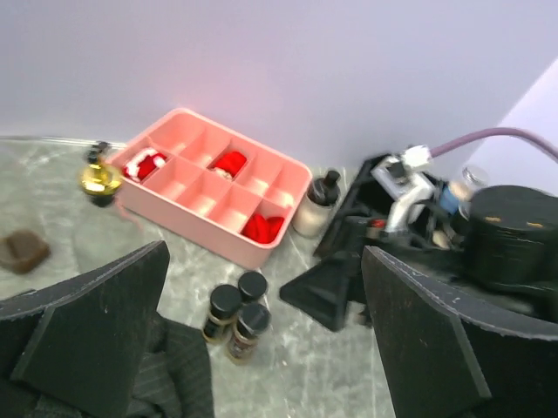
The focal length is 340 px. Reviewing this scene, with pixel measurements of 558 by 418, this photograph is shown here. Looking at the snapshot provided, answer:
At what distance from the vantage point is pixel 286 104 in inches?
27.94

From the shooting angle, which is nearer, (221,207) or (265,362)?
(265,362)

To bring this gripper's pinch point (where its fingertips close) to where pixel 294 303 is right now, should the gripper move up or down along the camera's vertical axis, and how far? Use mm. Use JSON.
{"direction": "down", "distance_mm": 71}

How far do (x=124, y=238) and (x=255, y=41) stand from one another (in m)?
0.440

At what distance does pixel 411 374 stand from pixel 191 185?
1.797 feet

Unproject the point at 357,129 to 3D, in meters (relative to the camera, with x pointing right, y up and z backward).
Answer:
(0.183, 0.189, -0.787)

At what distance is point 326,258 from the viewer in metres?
0.305

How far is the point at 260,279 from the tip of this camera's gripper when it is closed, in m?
0.312

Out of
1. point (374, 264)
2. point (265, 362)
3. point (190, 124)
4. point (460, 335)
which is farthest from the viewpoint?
point (190, 124)

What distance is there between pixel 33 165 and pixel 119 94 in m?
0.199

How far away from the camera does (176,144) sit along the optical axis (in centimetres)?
70.1

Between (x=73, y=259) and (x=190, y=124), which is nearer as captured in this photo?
(x=73, y=259)

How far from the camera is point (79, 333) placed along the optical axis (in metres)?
0.084

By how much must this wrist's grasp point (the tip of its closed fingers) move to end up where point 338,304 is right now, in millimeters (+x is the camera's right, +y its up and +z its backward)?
(58, -62, -141)

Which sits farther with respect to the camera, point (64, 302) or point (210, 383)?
point (210, 383)

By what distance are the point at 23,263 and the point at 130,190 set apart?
6.86 inches

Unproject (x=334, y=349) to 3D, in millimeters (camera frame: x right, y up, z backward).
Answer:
(88, -215, -527)

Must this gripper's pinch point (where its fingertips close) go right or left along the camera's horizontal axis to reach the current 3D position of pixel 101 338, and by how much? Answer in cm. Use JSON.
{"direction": "left", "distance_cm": 4.3}

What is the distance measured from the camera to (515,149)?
0.810 meters

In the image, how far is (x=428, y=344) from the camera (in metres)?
0.082

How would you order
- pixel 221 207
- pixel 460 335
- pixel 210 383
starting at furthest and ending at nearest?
pixel 221 207, pixel 210 383, pixel 460 335

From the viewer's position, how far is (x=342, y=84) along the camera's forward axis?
2.289ft

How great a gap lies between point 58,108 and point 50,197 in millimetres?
186

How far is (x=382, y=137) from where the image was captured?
0.819 m

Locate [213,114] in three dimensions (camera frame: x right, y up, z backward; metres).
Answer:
(-0.134, 0.200, -0.704)

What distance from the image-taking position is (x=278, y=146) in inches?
30.98

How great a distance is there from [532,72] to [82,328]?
0.977 metres
